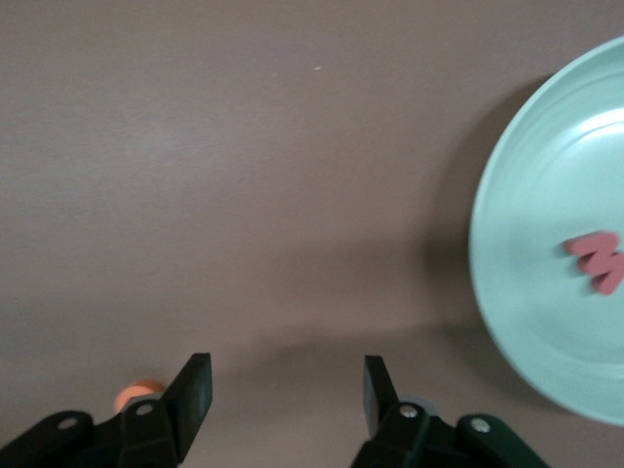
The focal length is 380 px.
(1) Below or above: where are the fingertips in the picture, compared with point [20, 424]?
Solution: above
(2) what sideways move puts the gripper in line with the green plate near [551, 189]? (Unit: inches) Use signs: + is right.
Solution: 5.5
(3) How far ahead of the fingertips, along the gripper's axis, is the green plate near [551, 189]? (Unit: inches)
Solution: 1.9
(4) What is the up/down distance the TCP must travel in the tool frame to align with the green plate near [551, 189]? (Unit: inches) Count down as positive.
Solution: -3.1
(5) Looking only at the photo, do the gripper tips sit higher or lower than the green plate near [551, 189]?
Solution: lower
